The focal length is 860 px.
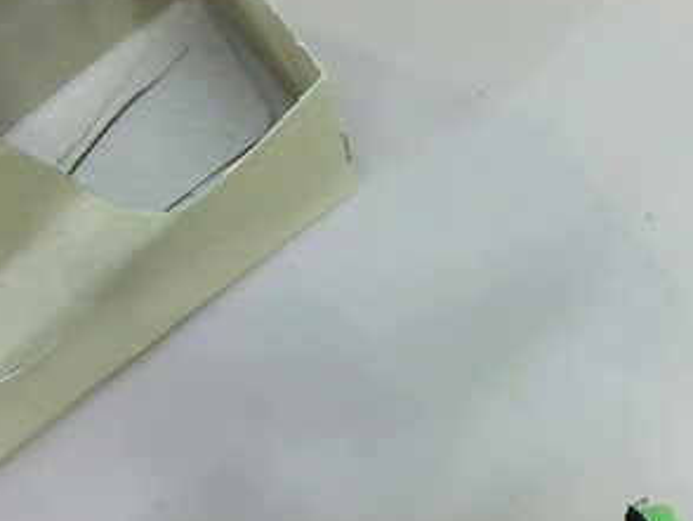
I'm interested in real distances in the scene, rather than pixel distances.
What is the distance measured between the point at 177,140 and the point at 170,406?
79 mm

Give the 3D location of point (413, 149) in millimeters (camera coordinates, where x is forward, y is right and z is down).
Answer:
(244, 19, -32)

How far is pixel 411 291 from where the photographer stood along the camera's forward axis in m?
0.238

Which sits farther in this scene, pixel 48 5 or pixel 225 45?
pixel 225 45

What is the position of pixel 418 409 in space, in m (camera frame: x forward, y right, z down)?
(0.233, 0.020, 0.041)

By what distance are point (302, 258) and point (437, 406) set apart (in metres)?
0.056

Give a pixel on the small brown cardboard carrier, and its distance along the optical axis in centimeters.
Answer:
(111, 255), 17.6 centimeters

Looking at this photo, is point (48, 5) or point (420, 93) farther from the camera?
point (420, 93)

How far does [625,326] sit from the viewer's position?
0.755 feet

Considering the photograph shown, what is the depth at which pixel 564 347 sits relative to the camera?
231mm

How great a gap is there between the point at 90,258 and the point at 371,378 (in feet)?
0.307

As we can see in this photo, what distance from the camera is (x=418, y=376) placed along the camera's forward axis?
234 millimetres

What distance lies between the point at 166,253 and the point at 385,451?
0.277 ft

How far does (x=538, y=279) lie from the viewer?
0.235 metres

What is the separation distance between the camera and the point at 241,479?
0.772 ft

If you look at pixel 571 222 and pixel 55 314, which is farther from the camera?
pixel 571 222

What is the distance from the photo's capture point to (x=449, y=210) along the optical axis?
0.241 metres

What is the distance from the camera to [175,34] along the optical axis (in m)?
0.258
